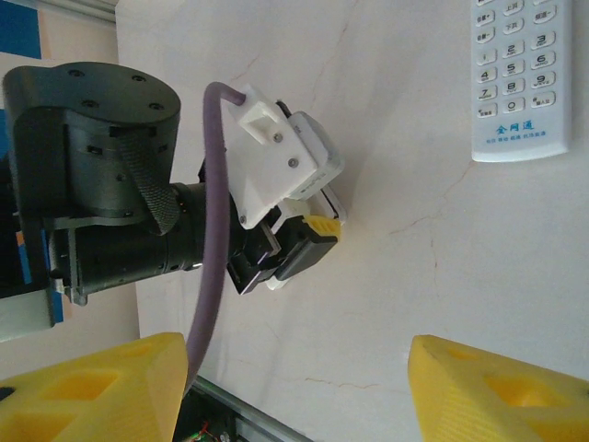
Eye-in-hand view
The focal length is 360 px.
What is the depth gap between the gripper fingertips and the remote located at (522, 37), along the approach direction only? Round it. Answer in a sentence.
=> The approach depth from the fingertips to the remote located at (522, 37) is about 15 cm.
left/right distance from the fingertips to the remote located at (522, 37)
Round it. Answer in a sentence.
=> The sideways correction needed to align the end effector with the remote located at (522, 37) is 12 cm to the right.
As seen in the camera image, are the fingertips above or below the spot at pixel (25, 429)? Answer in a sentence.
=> In the camera image, the fingertips are above the spot at pixel (25, 429).
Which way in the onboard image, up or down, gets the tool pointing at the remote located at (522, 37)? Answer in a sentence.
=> In the camera picture, the vertical way to aim at the remote located at (522, 37) is up.
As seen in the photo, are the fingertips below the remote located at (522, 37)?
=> Yes.
